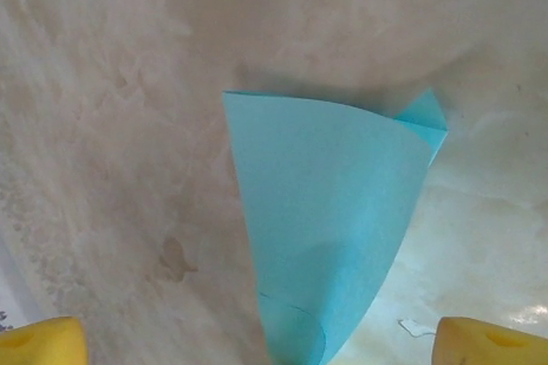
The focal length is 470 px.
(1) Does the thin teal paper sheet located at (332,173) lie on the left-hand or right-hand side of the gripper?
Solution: right
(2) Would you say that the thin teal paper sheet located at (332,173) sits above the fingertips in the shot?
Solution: yes
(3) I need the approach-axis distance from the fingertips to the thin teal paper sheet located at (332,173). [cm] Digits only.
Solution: 7.5
